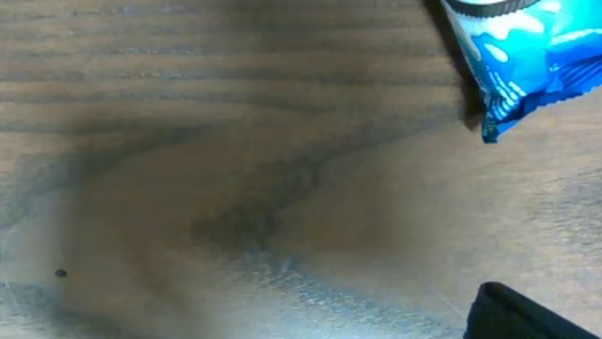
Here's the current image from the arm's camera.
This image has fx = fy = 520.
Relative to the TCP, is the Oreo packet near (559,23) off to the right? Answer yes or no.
Yes.
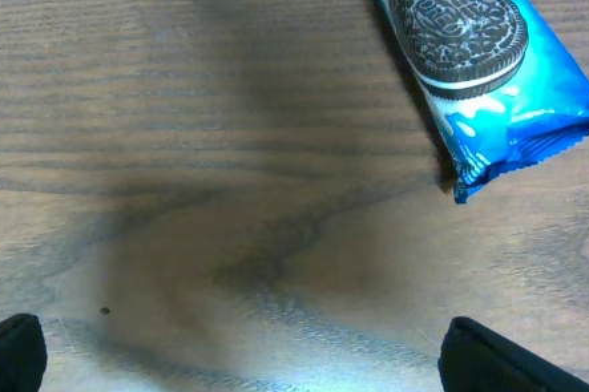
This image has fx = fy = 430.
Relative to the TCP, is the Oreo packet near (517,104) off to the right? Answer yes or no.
Yes.
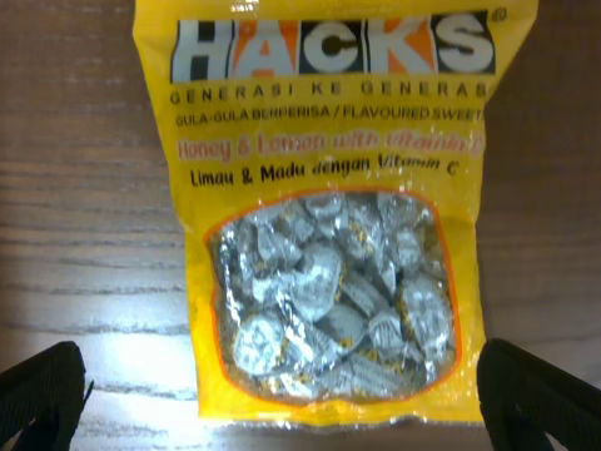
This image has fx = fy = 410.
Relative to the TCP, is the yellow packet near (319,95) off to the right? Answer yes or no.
Yes.
